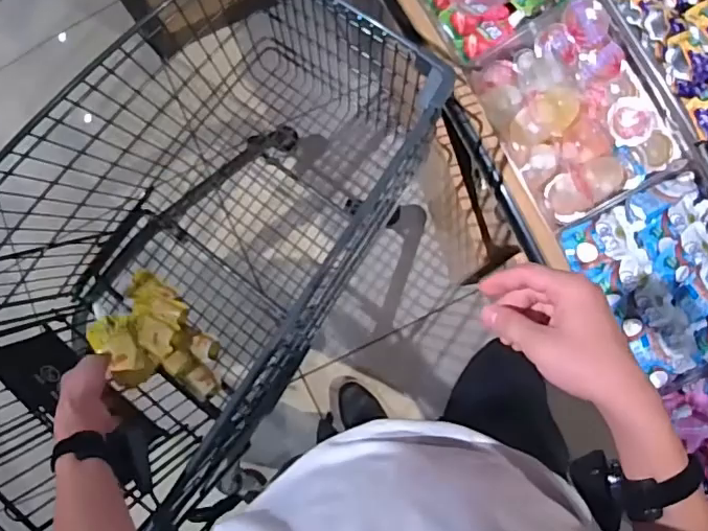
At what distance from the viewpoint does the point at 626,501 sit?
448 mm

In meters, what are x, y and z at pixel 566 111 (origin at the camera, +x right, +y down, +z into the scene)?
(0.307, -0.222, 0.875)

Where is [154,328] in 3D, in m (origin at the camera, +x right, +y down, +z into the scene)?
(-0.345, 0.110, 1.074)

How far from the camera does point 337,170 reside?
4.810 ft

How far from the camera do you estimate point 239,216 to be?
1.16 meters

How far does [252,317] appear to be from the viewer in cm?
113.2

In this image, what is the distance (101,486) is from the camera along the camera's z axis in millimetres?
537

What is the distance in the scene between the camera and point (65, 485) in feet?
1.74

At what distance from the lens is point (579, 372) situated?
0.45m

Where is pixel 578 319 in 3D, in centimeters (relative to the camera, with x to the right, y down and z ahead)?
(16.7, 4.1, 45.8)

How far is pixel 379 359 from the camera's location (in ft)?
4.84

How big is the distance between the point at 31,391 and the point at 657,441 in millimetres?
773

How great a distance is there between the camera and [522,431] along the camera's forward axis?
68.8cm
